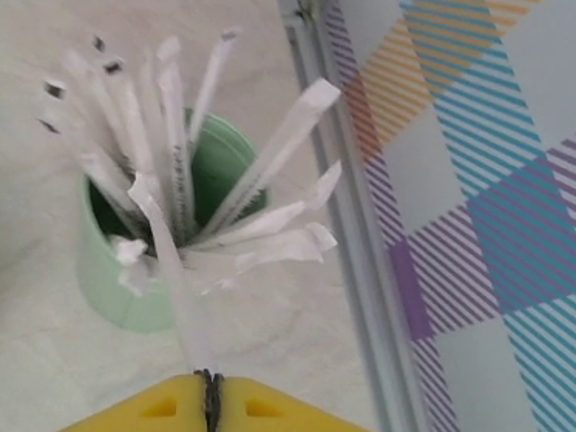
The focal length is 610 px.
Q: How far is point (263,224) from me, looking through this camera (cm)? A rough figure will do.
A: 29
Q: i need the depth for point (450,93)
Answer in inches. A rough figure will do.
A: 19
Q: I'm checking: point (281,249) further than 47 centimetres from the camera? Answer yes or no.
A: No
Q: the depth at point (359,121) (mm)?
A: 619
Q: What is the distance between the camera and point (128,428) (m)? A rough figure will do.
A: 0.07
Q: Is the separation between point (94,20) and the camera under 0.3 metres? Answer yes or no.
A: No
